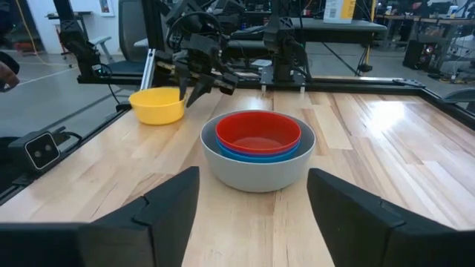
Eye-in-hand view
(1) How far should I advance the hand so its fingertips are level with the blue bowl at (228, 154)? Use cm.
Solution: The blue bowl at (228, 154): 17.7 cm.
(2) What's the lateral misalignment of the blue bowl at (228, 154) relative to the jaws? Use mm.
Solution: Estimate: 20 mm to the left.
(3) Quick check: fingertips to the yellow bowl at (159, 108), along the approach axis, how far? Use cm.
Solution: 35.4 cm ahead.
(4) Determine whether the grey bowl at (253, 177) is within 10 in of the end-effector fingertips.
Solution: Yes.
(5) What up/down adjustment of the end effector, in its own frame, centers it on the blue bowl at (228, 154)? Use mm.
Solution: Move 72 mm down.
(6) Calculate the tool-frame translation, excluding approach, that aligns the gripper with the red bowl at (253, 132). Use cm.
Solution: Move 1.8 cm to the right and 7.6 cm down.
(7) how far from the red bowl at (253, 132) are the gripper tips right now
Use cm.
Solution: My estimate: 27.8 cm.
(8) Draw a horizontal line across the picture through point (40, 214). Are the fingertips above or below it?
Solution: In the picture, the fingertips are above point (40, 214).
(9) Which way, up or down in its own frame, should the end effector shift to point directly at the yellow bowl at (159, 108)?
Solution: The gripper should go down.
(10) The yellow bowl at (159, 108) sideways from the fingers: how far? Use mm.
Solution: About 158 mm to the left.
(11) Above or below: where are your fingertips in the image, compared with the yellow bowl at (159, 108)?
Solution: In the image, the fingertips are below the yellow bowl at (159, 108).
